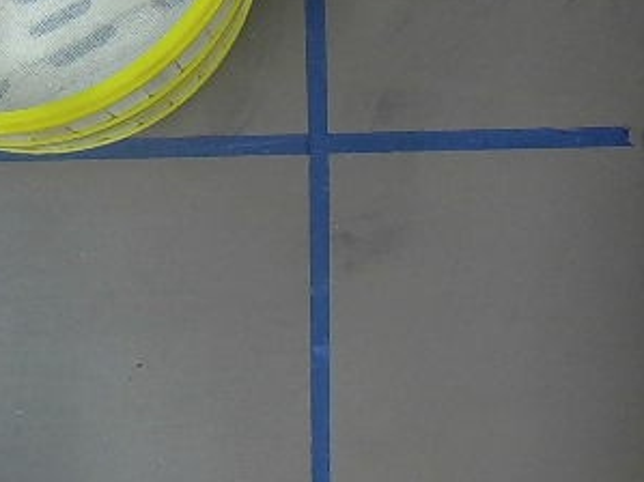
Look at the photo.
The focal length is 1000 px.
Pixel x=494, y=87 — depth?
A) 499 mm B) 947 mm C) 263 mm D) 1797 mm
A

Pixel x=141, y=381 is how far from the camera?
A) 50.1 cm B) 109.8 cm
A

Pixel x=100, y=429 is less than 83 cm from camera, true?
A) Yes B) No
A

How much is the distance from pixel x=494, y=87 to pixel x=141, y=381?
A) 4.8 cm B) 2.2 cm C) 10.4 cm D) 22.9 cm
D

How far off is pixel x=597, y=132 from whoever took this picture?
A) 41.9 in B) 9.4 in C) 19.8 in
C

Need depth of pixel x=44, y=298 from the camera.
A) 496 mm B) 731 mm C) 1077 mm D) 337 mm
A

